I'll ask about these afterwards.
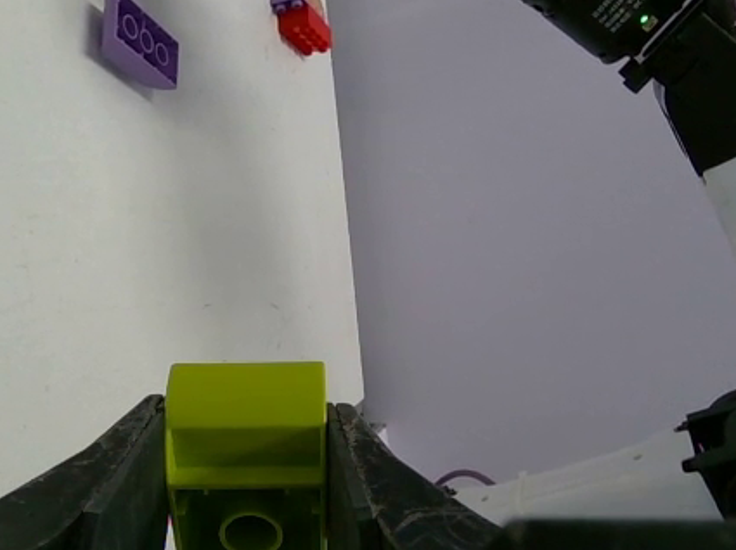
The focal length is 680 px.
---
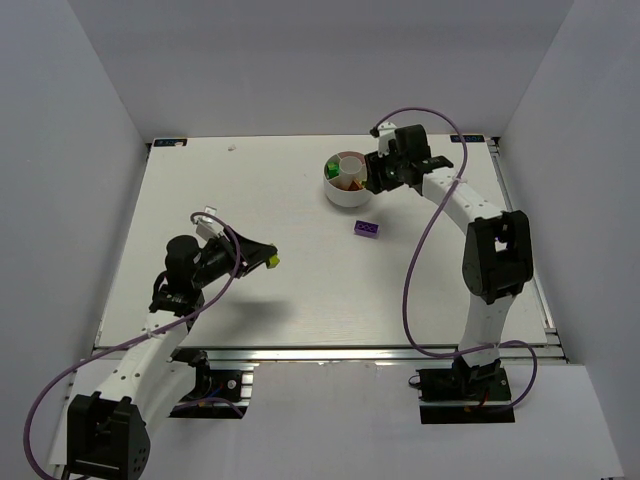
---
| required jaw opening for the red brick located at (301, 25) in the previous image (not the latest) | 1.7 inches |
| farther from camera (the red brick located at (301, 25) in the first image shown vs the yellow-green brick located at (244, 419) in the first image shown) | the red brick |
